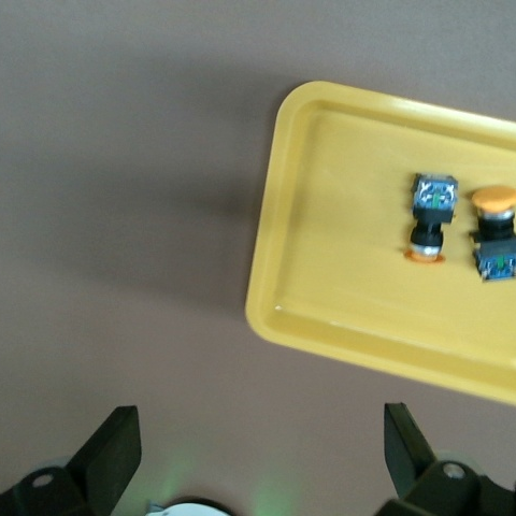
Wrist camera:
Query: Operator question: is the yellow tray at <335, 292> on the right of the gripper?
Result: Yes.
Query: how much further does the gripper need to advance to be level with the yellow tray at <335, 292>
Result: 0.28 meters.
